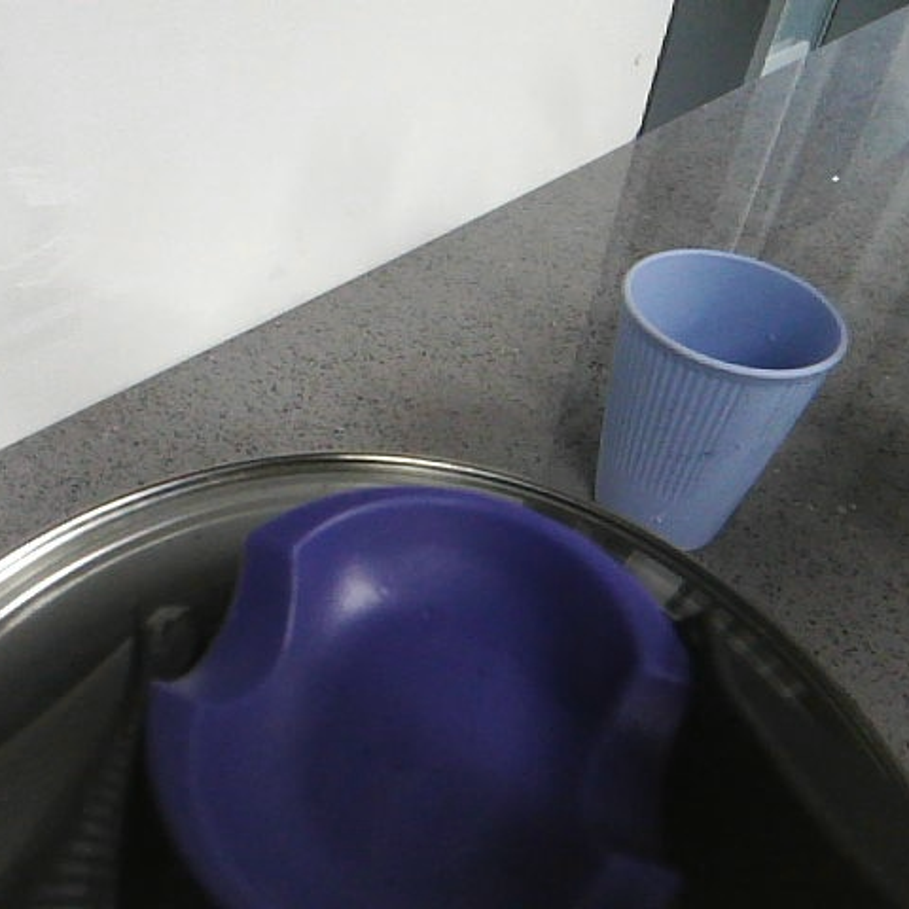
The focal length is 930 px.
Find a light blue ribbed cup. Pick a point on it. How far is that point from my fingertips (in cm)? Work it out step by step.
Where the fingertips would meet: at (429, 682), depth ≈ 11.6 cm
Light blue ribbed cup: at (728, 341), depth ≈ 38.8 cm
Forward = object depth - fingertip depth = 38.8 - 11.6 = 27.2 cm
Right of the fingertips ≈ 12.3 cm
Down from the fingertips ≈ -6.4 cm
Straight-line distance = √(forward² + right² + down²) = √(27.2² + 12.3² + (-6.4)²) = 30.5 cm
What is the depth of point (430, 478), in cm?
19.8
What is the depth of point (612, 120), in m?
0.682
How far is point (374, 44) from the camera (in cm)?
44.1
